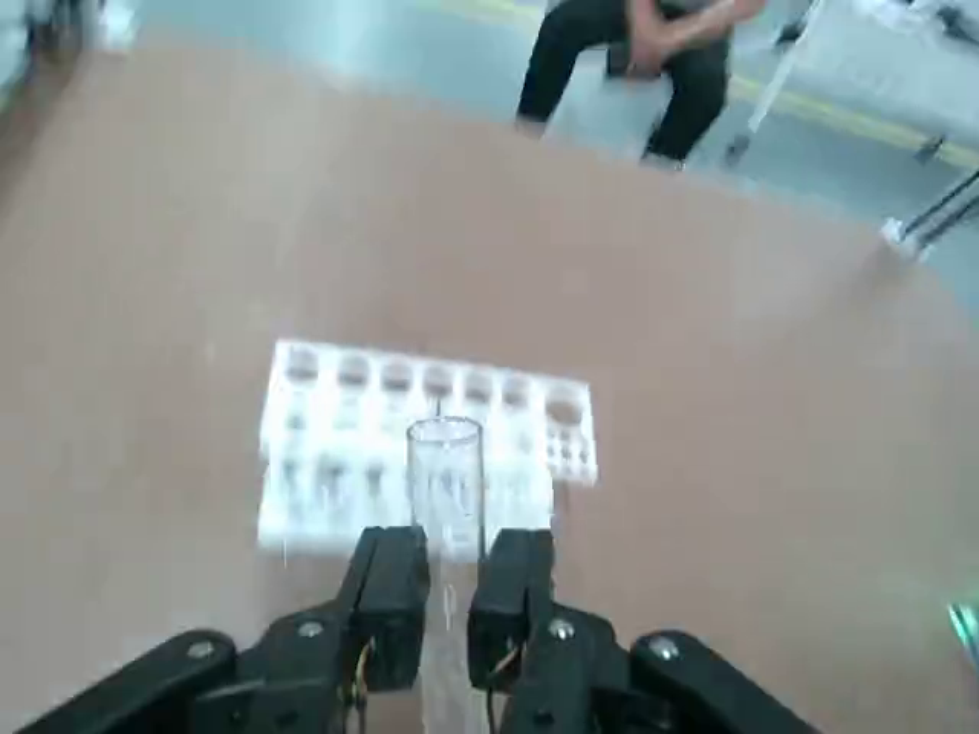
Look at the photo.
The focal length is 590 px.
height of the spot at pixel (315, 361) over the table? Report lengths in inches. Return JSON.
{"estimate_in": 3.9}
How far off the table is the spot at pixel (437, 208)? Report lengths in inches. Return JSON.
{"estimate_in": 0.0}
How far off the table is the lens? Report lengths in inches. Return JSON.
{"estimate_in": 17.2}
